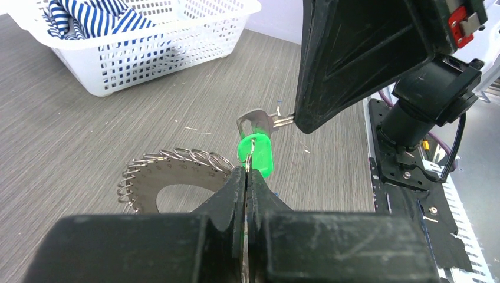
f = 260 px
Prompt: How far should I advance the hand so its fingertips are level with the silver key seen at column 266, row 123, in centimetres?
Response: ~3.3 centimetres

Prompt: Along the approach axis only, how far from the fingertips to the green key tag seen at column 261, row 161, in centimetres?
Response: ~1.3 centimetres

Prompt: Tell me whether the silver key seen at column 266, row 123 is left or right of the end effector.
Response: right

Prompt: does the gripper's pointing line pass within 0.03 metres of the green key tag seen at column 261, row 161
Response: yes

